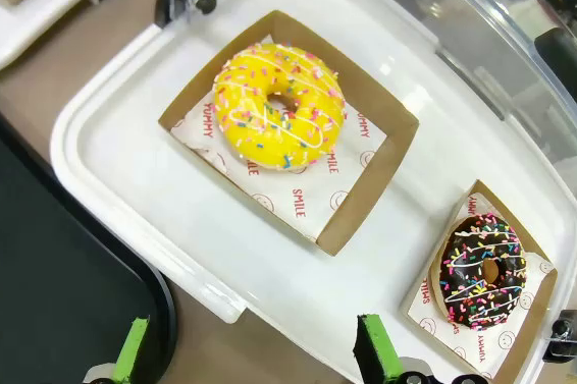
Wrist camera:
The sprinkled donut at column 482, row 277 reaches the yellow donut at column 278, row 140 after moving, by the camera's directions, 6.0 in to the left, 3.8 in up and 0.7 in back.
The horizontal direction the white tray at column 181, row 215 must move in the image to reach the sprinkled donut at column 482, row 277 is right.
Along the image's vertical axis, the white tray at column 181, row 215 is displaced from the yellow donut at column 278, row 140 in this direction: down.
